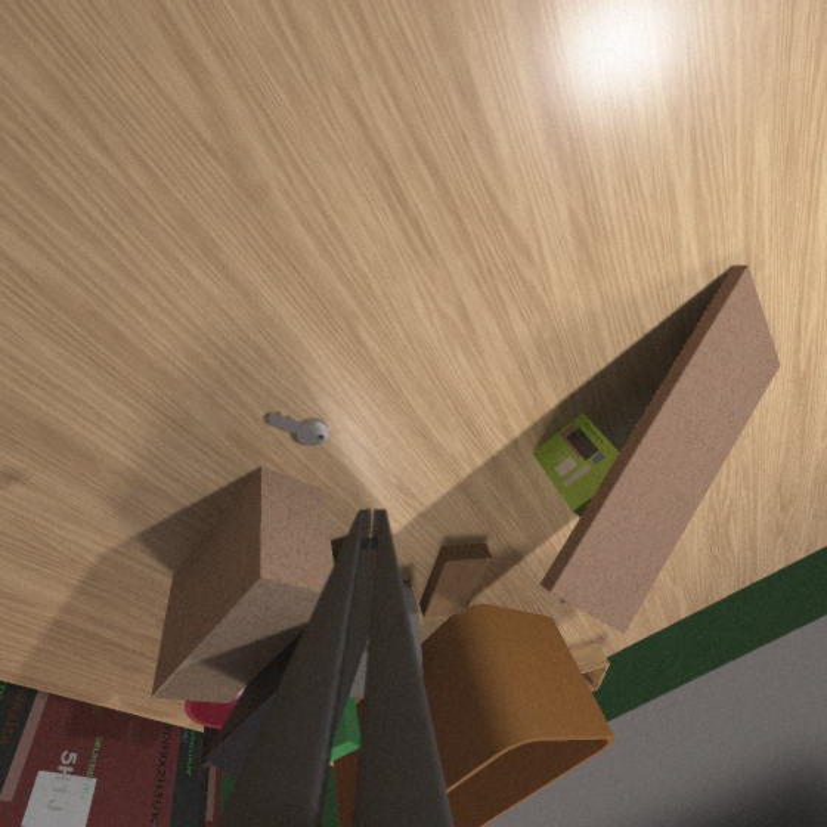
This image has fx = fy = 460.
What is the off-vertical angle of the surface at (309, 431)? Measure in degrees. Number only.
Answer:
90
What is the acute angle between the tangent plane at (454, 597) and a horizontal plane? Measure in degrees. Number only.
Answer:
0
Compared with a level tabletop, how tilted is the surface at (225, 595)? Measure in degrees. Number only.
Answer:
90
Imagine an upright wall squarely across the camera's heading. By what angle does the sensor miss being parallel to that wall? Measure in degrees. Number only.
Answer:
51
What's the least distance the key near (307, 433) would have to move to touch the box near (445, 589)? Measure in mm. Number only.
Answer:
154
